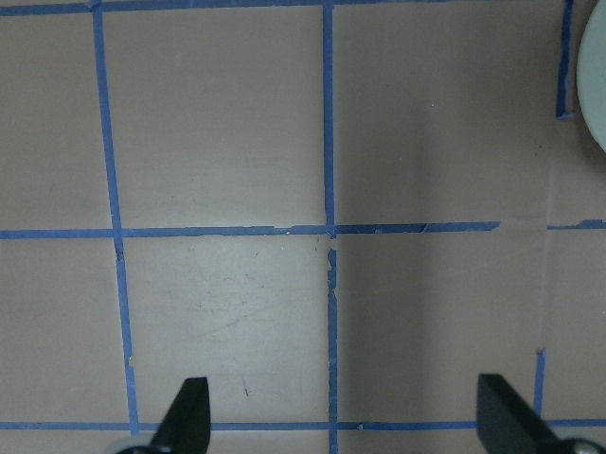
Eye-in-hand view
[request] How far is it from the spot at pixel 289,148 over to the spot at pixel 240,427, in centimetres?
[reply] Roughly 33.4 cm
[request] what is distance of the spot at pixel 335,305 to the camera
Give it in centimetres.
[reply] Roughly 49.3 cm
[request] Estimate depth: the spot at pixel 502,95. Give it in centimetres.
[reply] Roughly 45.2 cm
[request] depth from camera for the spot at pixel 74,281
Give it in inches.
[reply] Roughly 19.5 in
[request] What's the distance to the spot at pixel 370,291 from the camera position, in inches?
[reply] Roughly 19.3 in
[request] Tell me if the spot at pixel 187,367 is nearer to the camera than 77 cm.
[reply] Yes
